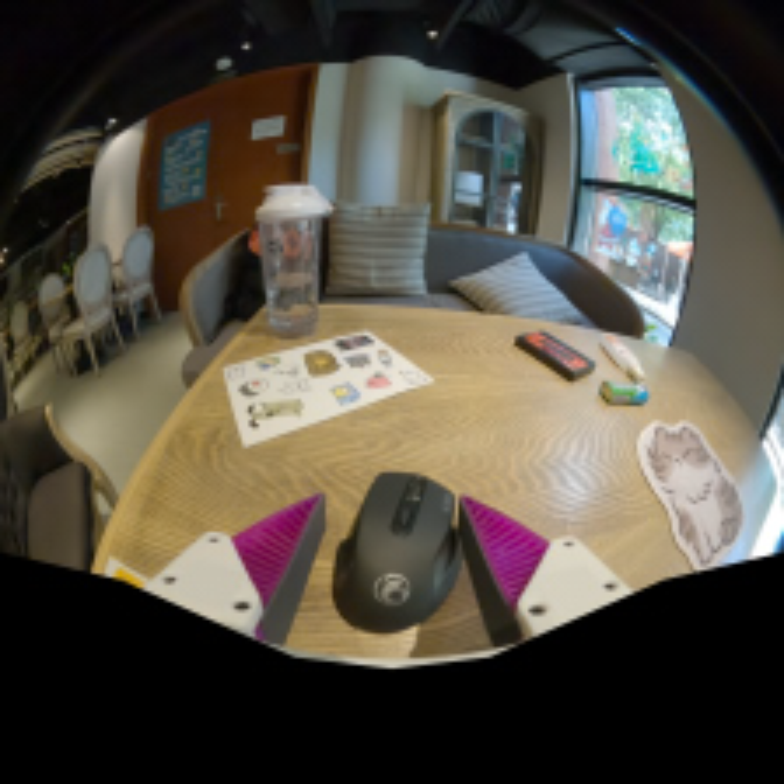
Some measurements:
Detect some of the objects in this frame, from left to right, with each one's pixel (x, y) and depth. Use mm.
white sticker sheet: [278, 393]; 324 mm
clear plastic cup: [288, 222]; 326 mm
striped pillow: [372, 250]; 1187 mm
black computer mouse: [400, 558]; 149 mm
gray sofa: [453, 250]; 1283 mm
wooden glass cabinet: [488, 155]; 1708 mm
striped pillow: [516, 285]; 1183 mm

